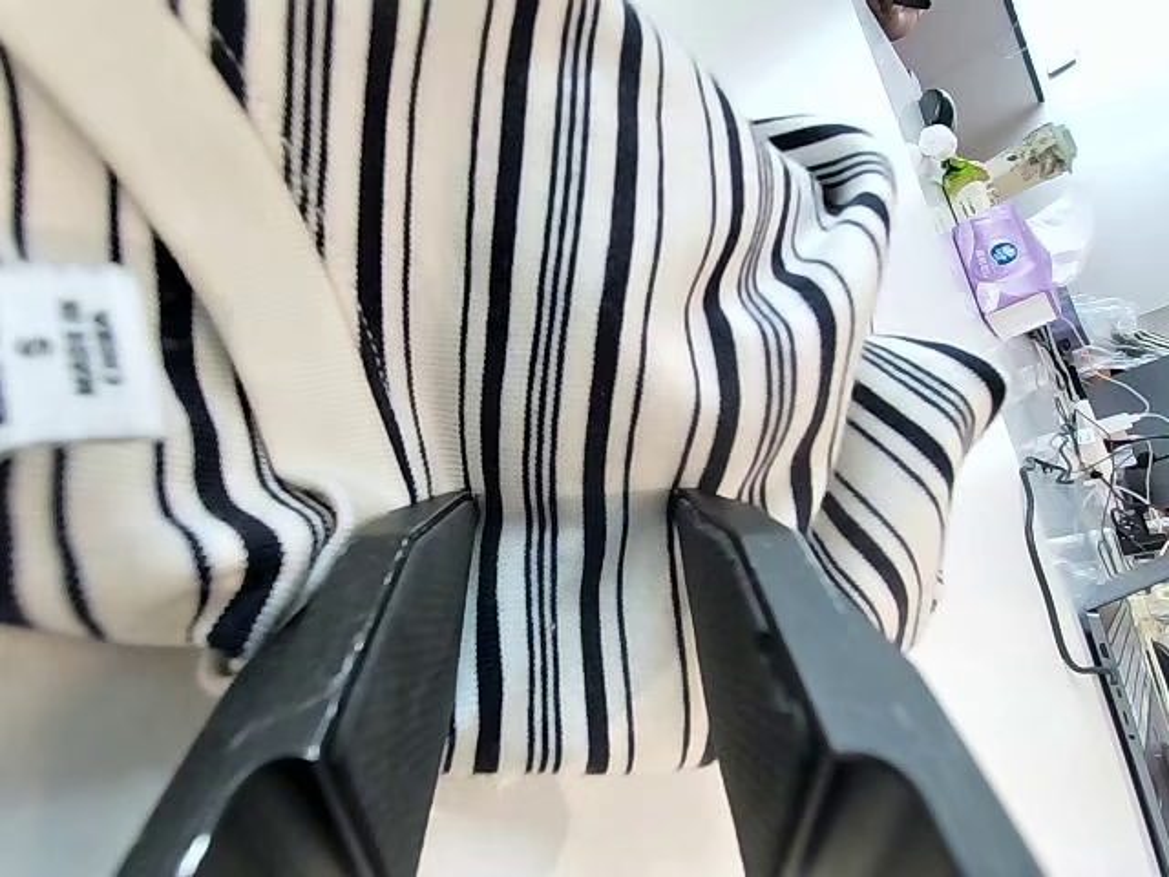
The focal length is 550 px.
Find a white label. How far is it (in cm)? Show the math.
Location: (66, 355)
Endpoints: (83, 265), (83, 439)
Apparent size = 439 − 265 = 174 px
True size ≈ 2.0 cm
Depth = focal length × true size / apparent size = 550 × 2.0 / 174 = 6.3 cm
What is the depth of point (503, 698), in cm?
9.5
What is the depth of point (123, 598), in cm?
6.4
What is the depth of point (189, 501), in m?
0.07
